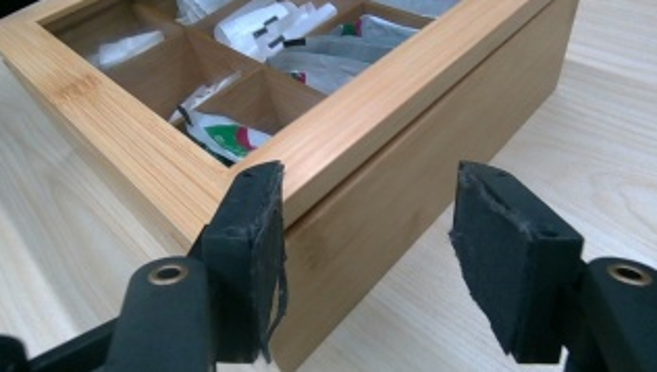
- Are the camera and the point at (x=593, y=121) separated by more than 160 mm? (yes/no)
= Yes
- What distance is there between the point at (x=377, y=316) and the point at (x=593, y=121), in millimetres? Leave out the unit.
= 170
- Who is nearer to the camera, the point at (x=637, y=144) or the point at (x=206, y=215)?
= point at (x=206, y=215)
